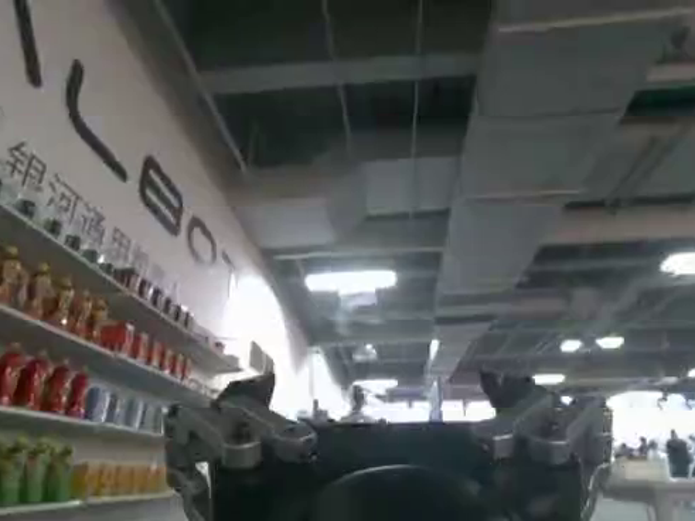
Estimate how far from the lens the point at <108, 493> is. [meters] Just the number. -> 2.22
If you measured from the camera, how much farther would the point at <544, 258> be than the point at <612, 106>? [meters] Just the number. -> 3.03
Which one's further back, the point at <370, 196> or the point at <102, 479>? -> point at <370, 196>
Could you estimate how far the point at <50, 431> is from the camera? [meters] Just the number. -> 1.98
